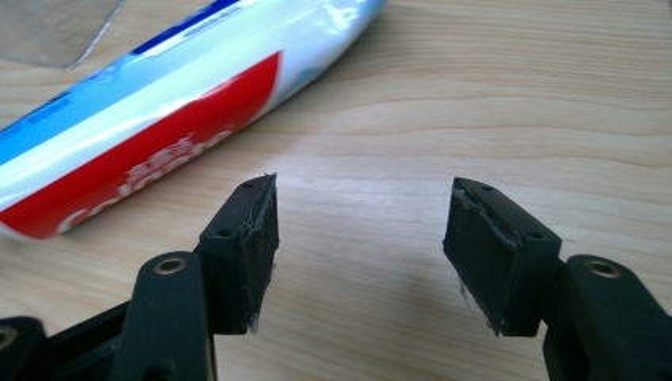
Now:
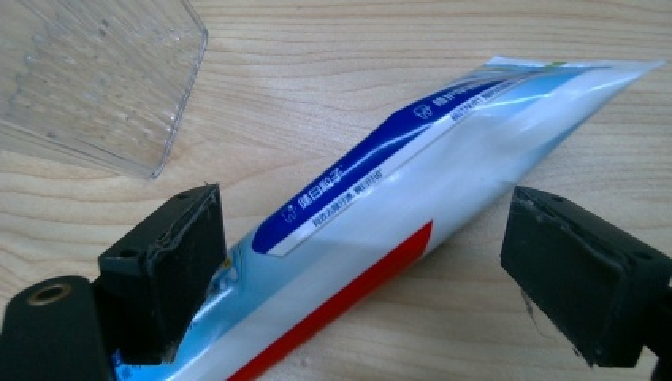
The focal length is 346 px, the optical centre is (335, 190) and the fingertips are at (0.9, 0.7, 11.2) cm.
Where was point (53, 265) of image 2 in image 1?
out of view
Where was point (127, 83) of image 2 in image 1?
out of view
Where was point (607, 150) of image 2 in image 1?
[437, 50]
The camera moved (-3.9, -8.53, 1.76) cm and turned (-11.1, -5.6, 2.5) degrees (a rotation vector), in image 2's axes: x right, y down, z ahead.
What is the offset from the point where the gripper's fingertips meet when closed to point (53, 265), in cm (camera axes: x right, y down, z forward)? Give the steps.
Same point in image 1: out of view, so can't triangulate
Depth by eye ≈ 15.2 cm
Right of the camera ≈ -12.6 cm
Down from the camera ≈ 3.4 cm
Offset = (right, down, depth) - fingertips = (-12.6, 3.4, 15.2) - (0.9, 0.7, 11.2) = (-13.5, 2.7, 4.0) cm
Would closing now pinch that exact spot? no
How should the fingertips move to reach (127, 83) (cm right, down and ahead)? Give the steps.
Same point in image 1: out of view, so can't triangulate
Depth by eye ≈ 12.6 cm
Right of the camera = (x - centre x) × depth / focal length = (127 - 335) × 12.6 / 346 = -7.6 cm
Down from the camera = (y - centre y) × depth / focal length = (83 - 190) × 12.6 / 346 = -3.9 cm
Offset = (right, down, depth) - fingertips = (-7.6, -3.9, 12.6) - (0.9, 0.7, 11.2) = (-8.5, -4.6, 1.4) cm
Would closing now pinch that exact spot? no
